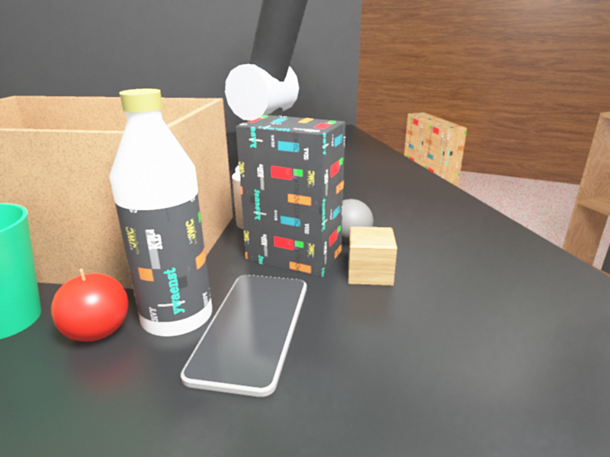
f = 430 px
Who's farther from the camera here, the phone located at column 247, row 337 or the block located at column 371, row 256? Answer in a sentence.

The block is deeper.

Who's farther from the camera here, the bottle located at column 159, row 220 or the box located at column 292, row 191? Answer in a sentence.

The box is deeper.

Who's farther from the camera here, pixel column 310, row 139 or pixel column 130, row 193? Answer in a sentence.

Pixel column 310, row 139 is deeper.

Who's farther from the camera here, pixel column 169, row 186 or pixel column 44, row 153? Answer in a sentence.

Pixel column 44, row 153 is deeper.

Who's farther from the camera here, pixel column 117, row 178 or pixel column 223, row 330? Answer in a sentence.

Pixel column 223, row 330 is deeper.

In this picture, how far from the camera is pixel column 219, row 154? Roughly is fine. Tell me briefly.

Maybe 22 inches.

